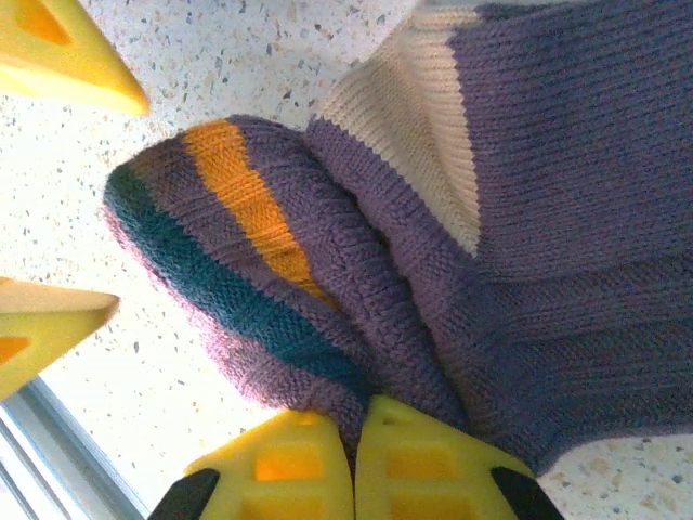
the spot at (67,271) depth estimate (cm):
19.5
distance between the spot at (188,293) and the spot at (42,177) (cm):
16.9
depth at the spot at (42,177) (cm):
19.8
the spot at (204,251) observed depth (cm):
8.4
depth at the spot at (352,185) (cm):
8.7
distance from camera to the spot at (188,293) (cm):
8.2
